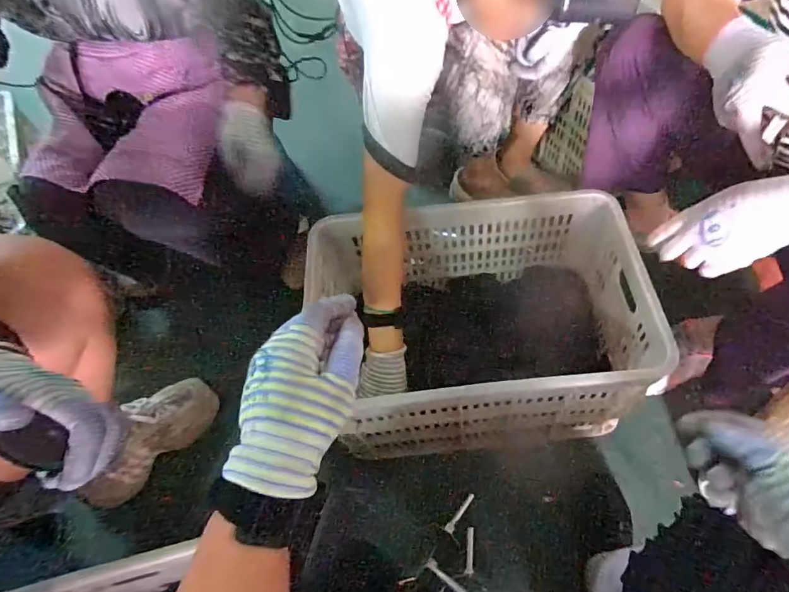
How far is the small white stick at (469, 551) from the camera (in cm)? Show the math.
Endpoints: (469, 527), (468, 575)
True size ~ 8.1 cm
Size in the image = sqrt((469 - 468)**2 + (575 - 527)**2) = 48 px
Focal length ~ 450 px
Distance from the camera = focal length * true size / size in the image = 450 * 8.1 / 48 = 75.9 cm
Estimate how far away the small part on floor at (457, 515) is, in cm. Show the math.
Endpoints: (471, 493), (447, 534)
True size ~ 8.2 cm
Size in the image = sqrt((471 - 447)**2 + (534 - 493)**2) = 48 px
Distance from the camera = focal length * true size / size in the image = 450 * 8.2 / 48 = 76.9 cm
